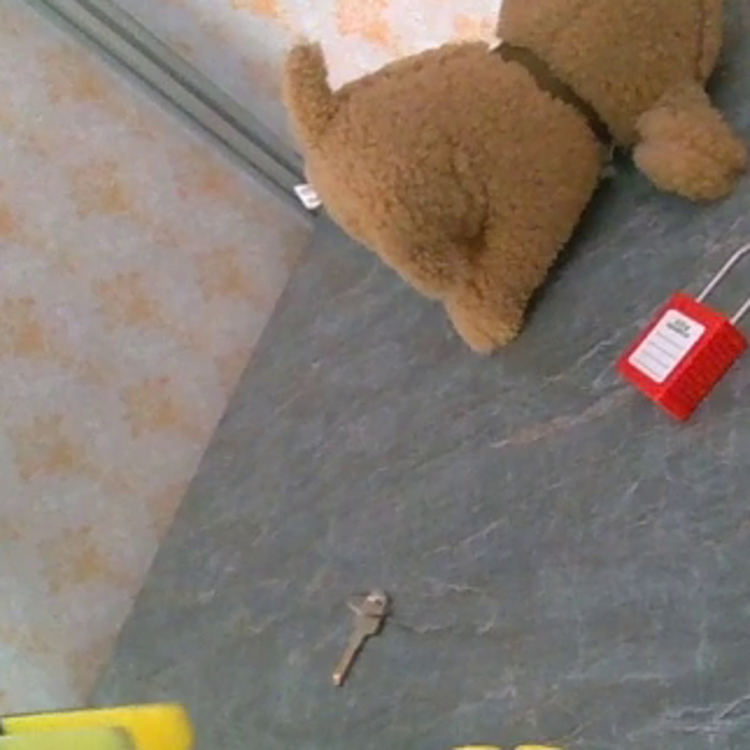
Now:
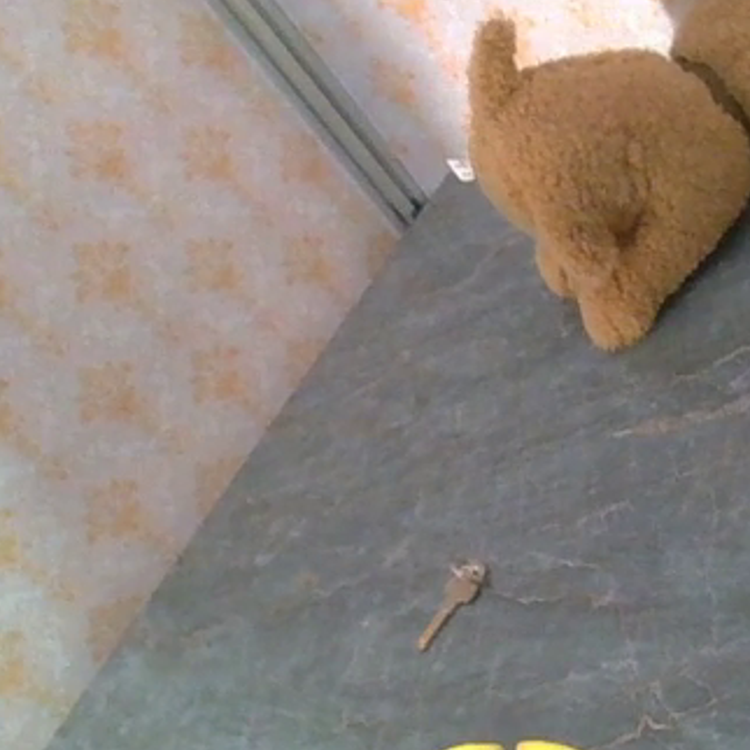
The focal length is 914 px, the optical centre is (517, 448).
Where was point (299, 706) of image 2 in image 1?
[240, 748]
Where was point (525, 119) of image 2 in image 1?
[345, 146]
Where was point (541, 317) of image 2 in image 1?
[428, 320]
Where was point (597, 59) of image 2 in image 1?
[415, 64]
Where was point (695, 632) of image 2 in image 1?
[563, 656]
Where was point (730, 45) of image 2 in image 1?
[546, 26]
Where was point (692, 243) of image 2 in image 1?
[544, 237]
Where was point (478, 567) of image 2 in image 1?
[380, 596]
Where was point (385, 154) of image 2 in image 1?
[281, 150]
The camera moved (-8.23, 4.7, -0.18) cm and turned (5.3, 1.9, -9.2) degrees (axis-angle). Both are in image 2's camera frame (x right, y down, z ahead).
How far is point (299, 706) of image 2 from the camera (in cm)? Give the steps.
In image 1: (240, 748)
Lens distortion: small
Without the rotation = (240, 748) rotated by (-5.3, -1.9, 9.2) degrees = (143, 795)
Parallax in x = 143 - 299 = -156 px
Pixels from centre = 143 - 517 = -374 px
Depth = (focal length × move right - pixels from centre × move ahead) / parallax = (914 × (-8.23) - (-374) × (-0.18)) / (-156) = (-7522.22 - 67.32) / (-156) = -7589.54 / (-156) = 48.7 cm
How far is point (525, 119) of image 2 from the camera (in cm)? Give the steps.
In image 1: (345, 146)
Lens distortion: small
Without the rotation = (345, 146) rotated by (-5.3, -1.9, 9.2) degrees = (362, 210)
Parallax in x = 362 - 525 = -163 px
Pixels from centre = 362 - 517 = -155 px
Depth = (focal length × move right - pixels from centre × move ahead) / parallax = (914 × (-8.23) - (-155) × (-0.18)) / (-163) = (-7522.22 - 27.9) / (-163) = -7550.12 / (-163) = 46.3 cm
